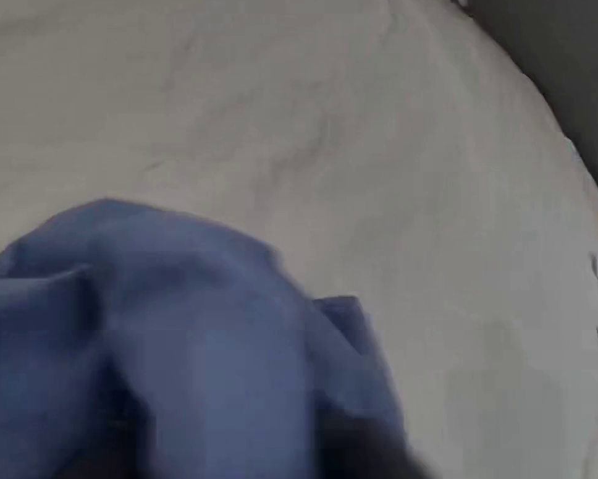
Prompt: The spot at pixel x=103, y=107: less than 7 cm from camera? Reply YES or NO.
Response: NO

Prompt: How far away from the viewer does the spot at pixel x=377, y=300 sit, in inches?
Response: Roughly 7.4 in

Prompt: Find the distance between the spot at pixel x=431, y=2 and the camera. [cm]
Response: Roughly 71.3 cm

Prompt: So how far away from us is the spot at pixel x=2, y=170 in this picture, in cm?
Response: Roughly 12.0 cm

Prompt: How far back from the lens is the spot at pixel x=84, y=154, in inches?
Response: Roughly 5.7 in

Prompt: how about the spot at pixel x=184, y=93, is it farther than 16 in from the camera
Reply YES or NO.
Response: NO

